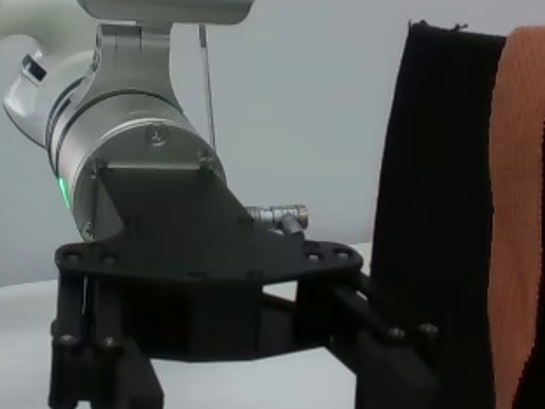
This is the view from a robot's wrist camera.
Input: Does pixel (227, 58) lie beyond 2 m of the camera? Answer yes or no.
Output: No
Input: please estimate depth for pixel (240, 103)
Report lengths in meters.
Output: 0.825 m
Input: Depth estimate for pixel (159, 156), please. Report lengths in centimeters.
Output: 39.0 cm
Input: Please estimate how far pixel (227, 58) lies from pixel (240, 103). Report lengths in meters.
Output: 0.037 m
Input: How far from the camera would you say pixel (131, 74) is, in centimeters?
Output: 40.8 cm
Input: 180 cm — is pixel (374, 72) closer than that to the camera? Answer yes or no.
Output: Yes
